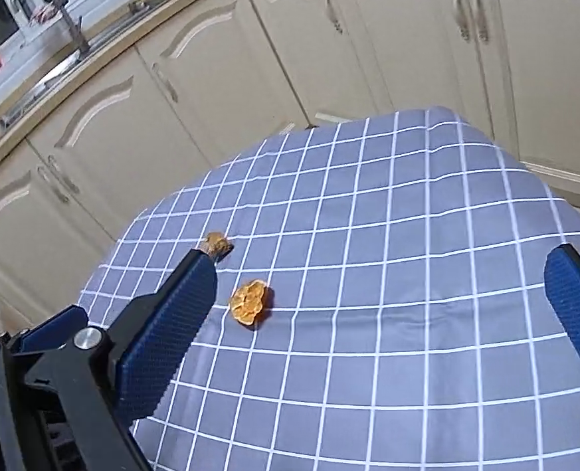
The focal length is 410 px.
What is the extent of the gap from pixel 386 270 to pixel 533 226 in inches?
4.48

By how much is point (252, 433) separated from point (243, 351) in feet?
0.23

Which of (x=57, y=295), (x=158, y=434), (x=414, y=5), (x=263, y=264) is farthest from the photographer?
(x=57, y=295)

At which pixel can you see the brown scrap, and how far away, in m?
(217,242), 0.391 m

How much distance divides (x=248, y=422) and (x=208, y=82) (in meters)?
1.19

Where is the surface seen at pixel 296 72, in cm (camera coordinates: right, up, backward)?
(1.2, 57.4, -138.5)

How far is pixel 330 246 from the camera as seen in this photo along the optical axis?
1.129 ft

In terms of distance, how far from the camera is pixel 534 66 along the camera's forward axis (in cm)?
69.0

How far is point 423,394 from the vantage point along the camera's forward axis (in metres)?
0.24

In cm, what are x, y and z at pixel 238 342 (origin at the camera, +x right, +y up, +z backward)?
(-4.4, -8.8, -32.7)

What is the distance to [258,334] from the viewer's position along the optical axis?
323mm

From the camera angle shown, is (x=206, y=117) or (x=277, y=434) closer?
(x=277, y=434)

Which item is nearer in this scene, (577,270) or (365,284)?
(577,270)

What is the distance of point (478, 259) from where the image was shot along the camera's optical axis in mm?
270

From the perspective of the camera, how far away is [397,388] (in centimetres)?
24.7

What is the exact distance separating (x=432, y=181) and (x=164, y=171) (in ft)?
3.65

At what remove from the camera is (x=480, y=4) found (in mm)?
668

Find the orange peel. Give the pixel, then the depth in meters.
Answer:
(250,302), 0.332 meters

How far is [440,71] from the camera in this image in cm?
90.4
